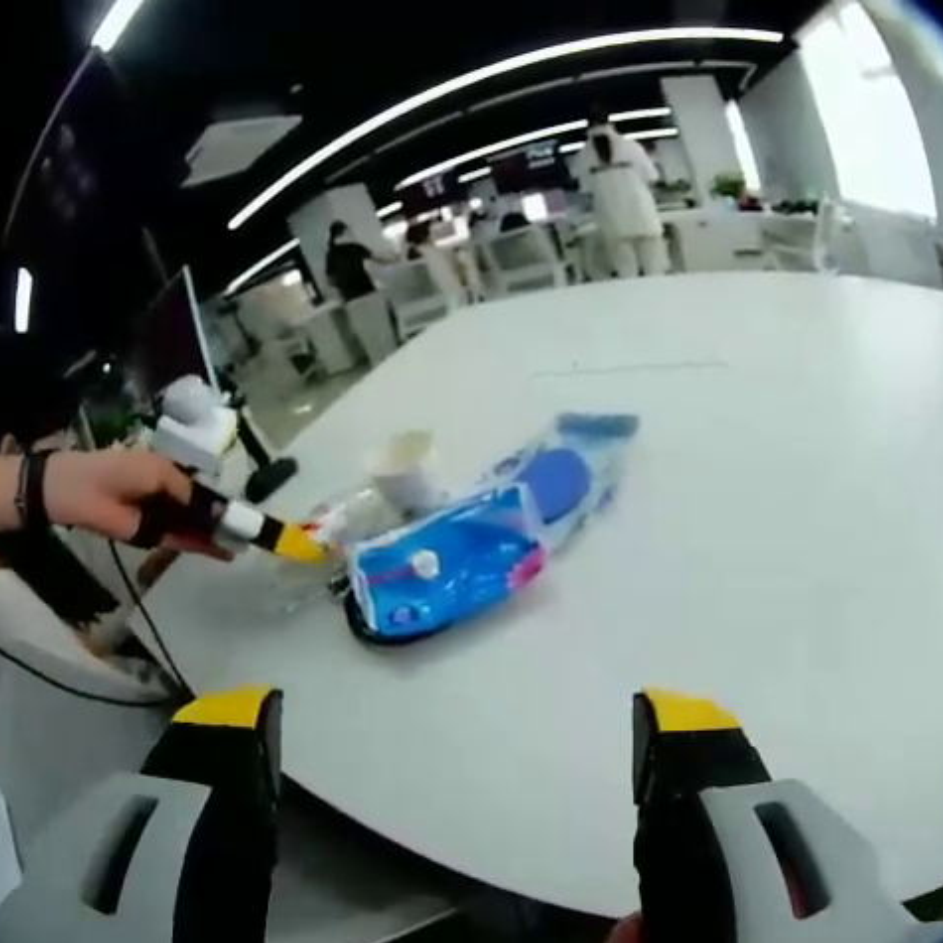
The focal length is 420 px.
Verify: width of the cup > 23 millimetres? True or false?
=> true
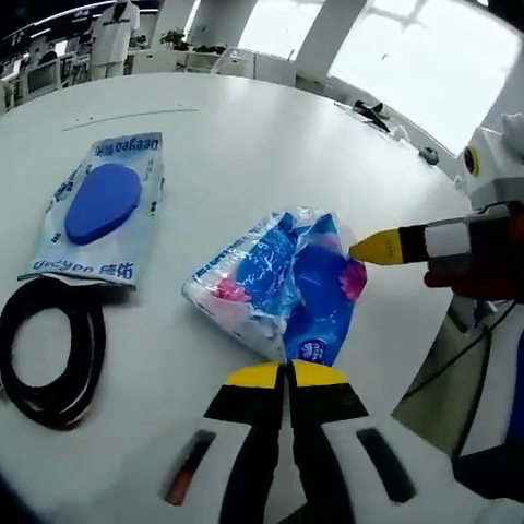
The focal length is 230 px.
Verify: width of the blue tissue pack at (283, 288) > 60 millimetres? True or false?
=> true
